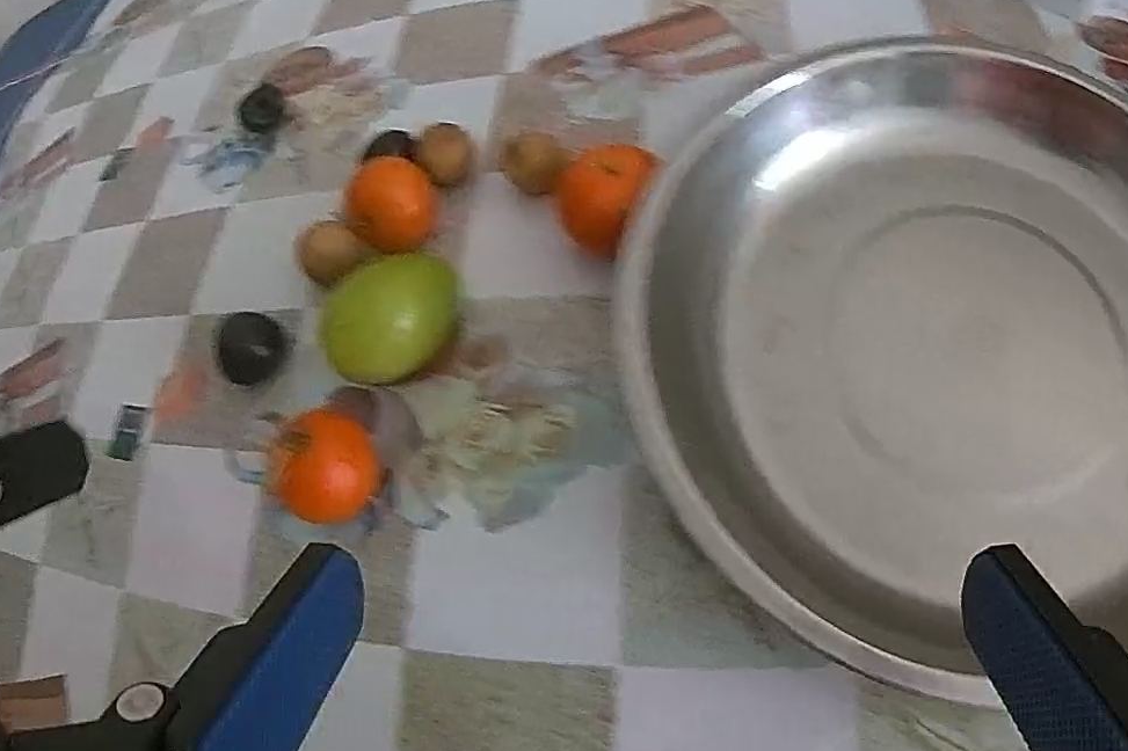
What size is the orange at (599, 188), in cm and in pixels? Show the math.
True span: about 3.7 cm
Opposite edges: (574, 240), (622, 143)
Span in the image = sqrt((622 - 574)^2 + (240 - 143)^2) = 108 px
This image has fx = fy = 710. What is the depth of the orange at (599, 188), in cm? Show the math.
Distance from the camera = focal length * true span / span in the image = 710 * 3.7 / 108 = 24.3 cm
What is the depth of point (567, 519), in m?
0.211
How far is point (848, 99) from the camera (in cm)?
25.3
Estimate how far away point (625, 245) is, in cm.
21.6
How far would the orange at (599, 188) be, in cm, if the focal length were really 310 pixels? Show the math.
Distance from the camera = focal length * true span / span in the image = 310 * 3.7 / 108 = 10.6 cm
